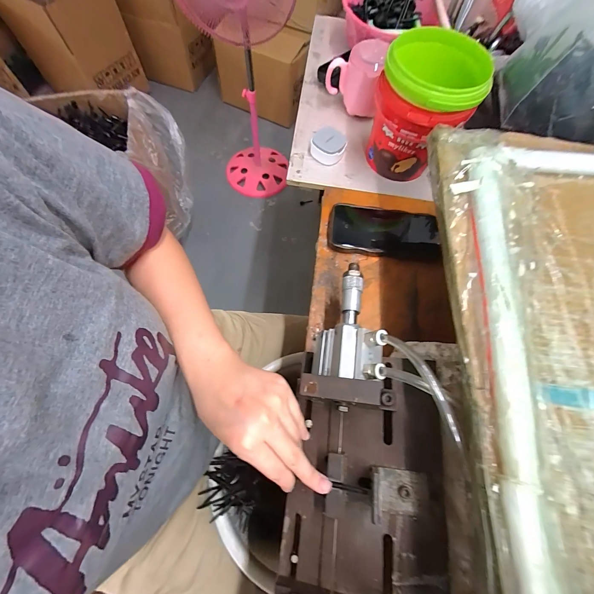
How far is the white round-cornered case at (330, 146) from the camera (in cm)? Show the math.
Opposite edges: (328, 126), (328, 166)
Actual span ≈ 6.7 cm
Apparent span = 166 - 126 = 40 px
Focal length ≈ 290 px
Distance from the camera = focal length × actual span / apparent span = 290 × 6.7 / 40 = 48.6 cm
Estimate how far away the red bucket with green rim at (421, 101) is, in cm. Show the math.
Opposite edges: (416, 27), (416, 178)
Actual span ≈ 22.6 cm
Apparent span = 178 - 27 = 151 px
Distance from the camera = focal length × actual span / apparent span = 290 × 22.6 / 151 = 43.4 cm
